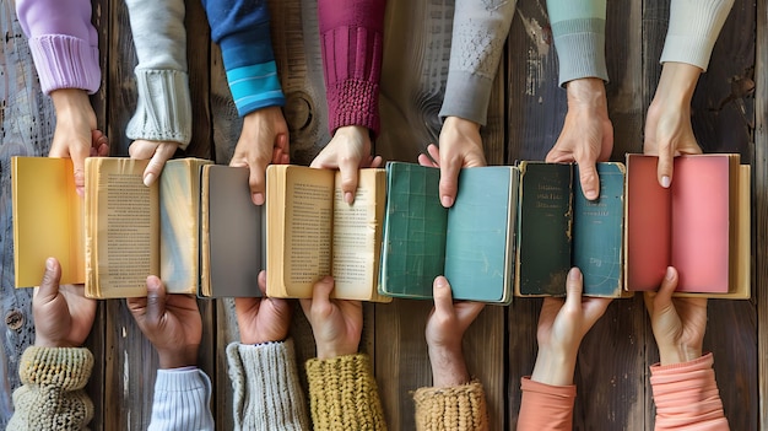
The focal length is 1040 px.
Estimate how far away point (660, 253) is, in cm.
153.4
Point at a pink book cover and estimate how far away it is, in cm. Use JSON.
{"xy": [701, 222], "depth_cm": 152.4}
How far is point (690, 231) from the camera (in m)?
1.530
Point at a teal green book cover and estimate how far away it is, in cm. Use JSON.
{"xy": [482, 235], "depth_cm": 152.6}
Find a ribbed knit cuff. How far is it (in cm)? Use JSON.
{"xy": [162, 107], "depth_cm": 159.4}
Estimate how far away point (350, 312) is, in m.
1.608
